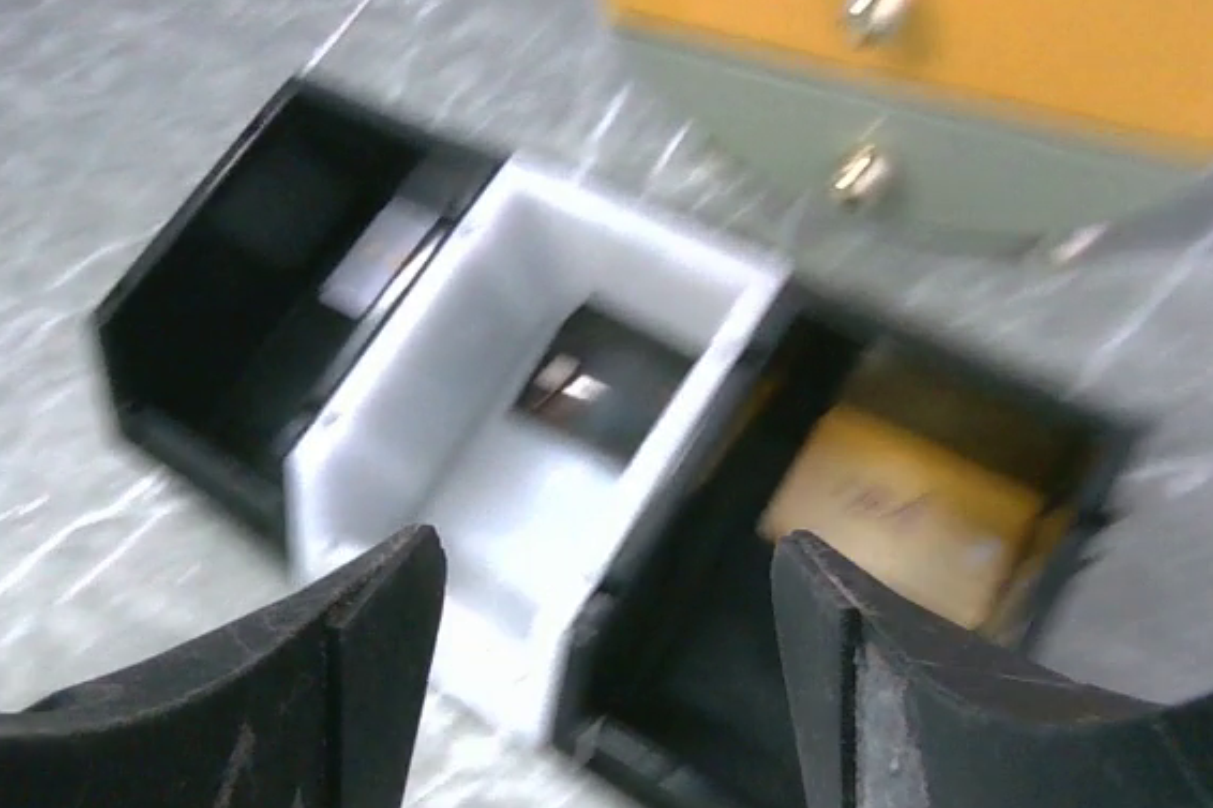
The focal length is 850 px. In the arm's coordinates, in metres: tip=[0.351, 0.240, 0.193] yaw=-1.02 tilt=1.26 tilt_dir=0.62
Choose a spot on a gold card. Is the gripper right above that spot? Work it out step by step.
Gold card: pixel (926, 519)
Where the gripper would land: (736, 664)
Gap right in the image: about 0.074 m
Gap up in the image: about 0.051 m
Image right, in the arm's axes = (cos(yaw), sin(yaw)) = (cos(-1.02), sin(-1.02)) = (0.523, -0.852)
Image up, in the arm's axes = (-sin(yaw), cos(yaw)) = (0.852, 0.523)
Move = gap right * image right + gap up * image up = 0.074 * (0.523, -0.852) + 0.051 * (0.852, 0.523) = (0.082, -0.036) m
Goal = tip + move = (0.351, 0.240) + (0.082, -0.036) = (0.433, 0.204) m
Length of the move = sqrt(0.082^2 + (-0.036)^2) = 0.090 m
Lined up (within 0.02 m)? 0.090 >= 0.02, so no
